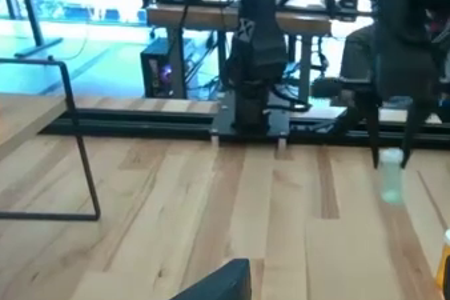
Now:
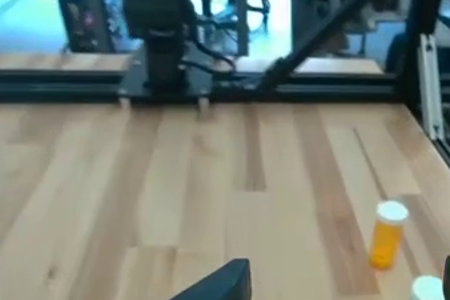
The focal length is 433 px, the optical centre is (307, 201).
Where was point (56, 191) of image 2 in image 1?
[161, 209]
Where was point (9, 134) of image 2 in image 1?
[120, 162]
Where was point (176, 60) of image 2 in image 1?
[262, 105]
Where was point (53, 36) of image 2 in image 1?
[132, 87]
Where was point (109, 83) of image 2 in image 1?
[202, 123]
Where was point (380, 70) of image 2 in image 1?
[440, 120]
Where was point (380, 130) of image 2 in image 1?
[441, 173]
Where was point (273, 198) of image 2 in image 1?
[346, 225]
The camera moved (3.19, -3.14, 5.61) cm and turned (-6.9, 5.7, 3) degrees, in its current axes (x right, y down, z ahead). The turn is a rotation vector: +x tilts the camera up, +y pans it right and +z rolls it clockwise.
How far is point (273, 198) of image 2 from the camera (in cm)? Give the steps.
In image 1: (346, 225)
Lens distortion: small
Corrected for the turn = (346, 225) rotated by (6.9, -5.7, -3) degrees = (303, 172)
Shift in x = 303 - 273 = 30 px
Pixels from centre = 303 - 307 = -4 px
Depth = (focal length * move right - pixels from centre * move ahead) / shift = (433 * 3.19 - (-4) * 5.61) / 30 = (1381.27 - (-22.44)) / 30 = 1403.71 / 30 = 46.8 cm
